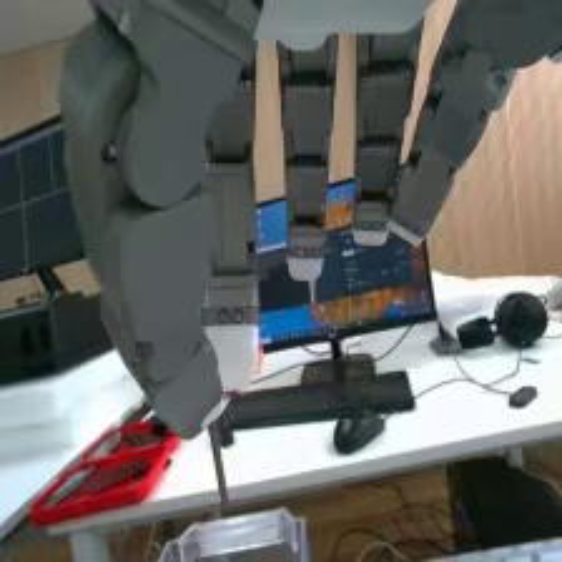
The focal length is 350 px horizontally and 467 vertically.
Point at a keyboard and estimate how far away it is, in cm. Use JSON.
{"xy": [390, 392], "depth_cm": 73.5}
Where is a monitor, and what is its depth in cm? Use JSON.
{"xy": [38, 232], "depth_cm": 101.0}
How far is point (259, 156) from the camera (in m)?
2.658
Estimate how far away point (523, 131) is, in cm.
241.1
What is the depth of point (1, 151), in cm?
104.9
